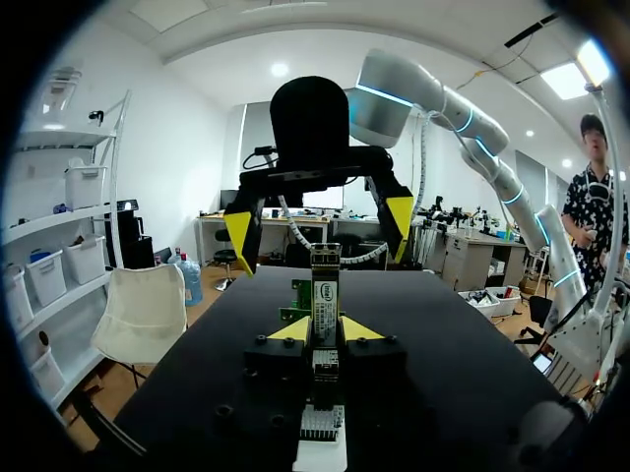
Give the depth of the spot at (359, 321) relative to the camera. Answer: 1.4 ft or so.
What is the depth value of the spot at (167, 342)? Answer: About 2.3 ft.
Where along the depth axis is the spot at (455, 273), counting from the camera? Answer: The spot at (455, 273) sits about 5.7 ft away.
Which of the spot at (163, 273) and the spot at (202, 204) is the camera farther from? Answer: The spot at (202, 204) is the farther one.
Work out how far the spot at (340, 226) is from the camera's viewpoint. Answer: Maybe 9.4 ft.
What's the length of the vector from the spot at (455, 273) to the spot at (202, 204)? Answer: I get 10.7 ft.
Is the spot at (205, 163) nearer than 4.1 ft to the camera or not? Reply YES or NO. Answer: NO
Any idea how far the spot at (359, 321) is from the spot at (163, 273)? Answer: Straight line: 3.4 ft.
